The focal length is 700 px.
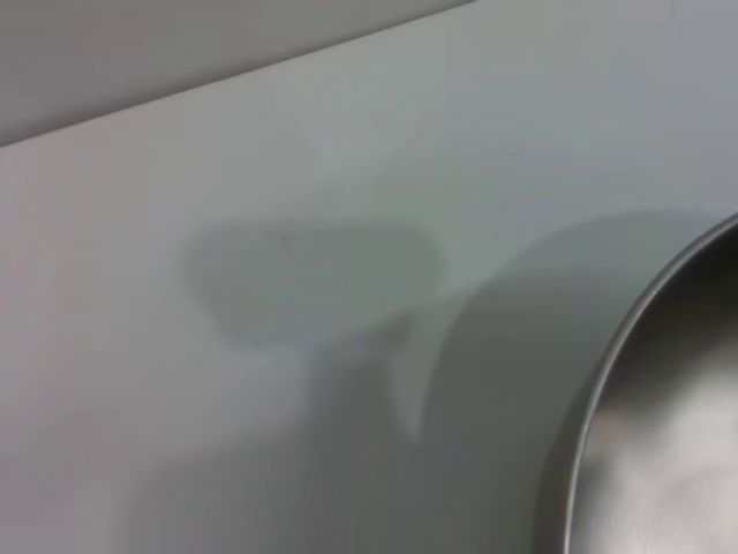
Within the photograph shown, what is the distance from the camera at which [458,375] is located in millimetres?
283

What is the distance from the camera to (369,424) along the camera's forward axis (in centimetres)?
27.6

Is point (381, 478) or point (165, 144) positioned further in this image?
point (165, 144)

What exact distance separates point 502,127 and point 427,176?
1.74 inches

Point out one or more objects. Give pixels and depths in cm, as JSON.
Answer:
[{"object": "white tabletop", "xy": [231, 139], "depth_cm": 32.6}]

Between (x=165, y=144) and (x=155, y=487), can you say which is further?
(x=165, y=144)

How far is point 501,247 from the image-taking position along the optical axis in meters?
0.306

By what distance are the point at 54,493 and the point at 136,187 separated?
13.2 centimetres

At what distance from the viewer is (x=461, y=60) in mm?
344

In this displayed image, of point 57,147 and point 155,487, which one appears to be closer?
point 155,487

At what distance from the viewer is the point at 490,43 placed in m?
0.349

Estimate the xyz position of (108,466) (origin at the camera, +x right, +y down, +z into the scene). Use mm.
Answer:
(-96, 71, 269)

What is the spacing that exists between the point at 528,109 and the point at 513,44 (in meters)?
0.038

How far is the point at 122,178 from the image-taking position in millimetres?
318

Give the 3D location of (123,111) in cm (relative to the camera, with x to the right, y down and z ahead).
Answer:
(-11.1, -7.9, 33.0)

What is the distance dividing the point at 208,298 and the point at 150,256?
3.2cm

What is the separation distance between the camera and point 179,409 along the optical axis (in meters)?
0.278

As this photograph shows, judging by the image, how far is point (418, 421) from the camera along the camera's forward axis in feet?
0.906
